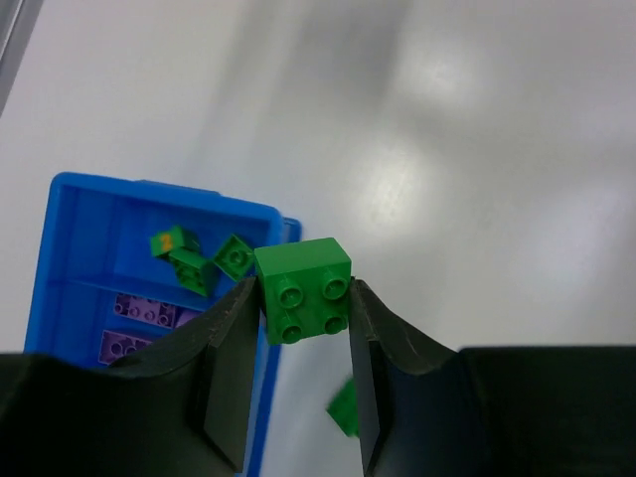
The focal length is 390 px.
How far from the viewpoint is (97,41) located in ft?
1.320

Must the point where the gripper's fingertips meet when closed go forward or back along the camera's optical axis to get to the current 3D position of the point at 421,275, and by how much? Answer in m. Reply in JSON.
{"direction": "forward", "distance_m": 0.195}

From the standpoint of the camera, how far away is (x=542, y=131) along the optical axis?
0.330m

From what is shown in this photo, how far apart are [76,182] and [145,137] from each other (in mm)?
99

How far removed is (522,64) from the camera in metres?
0.333

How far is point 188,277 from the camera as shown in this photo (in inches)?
13.96

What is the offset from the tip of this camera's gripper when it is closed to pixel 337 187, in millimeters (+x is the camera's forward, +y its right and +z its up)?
(209, 21, 66)

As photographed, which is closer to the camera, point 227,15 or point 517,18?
point 517,18

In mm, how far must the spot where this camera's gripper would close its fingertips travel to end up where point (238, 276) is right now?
214

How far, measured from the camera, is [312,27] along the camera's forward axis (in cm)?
36.5

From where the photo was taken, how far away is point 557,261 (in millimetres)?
326

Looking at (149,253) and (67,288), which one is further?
(149,253)

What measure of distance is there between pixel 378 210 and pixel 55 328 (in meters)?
0.301

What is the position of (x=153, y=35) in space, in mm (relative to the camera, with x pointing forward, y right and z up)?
(392, -171, 207)

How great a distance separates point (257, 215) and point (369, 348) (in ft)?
0.707

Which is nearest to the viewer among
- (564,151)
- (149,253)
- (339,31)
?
(564,151)

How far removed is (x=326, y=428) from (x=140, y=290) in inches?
8.29

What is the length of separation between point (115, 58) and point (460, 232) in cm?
38.5

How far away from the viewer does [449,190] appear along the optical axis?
342mm

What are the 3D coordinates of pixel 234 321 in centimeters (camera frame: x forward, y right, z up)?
(10.0, -2.3, -2.1)

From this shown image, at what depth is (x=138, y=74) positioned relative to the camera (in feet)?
1.292

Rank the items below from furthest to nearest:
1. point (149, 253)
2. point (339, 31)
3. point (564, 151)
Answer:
point (149, 253)
point (339, 31)
point (564, 151)

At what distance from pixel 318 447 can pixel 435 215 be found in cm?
23.8

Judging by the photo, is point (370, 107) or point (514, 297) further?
point (370, 107)

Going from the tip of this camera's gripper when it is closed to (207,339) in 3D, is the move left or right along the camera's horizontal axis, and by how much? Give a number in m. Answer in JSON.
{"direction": "left", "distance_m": 0.019}

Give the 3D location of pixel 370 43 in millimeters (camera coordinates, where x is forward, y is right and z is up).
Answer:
(355, 44, 180)

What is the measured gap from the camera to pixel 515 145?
0.333 m
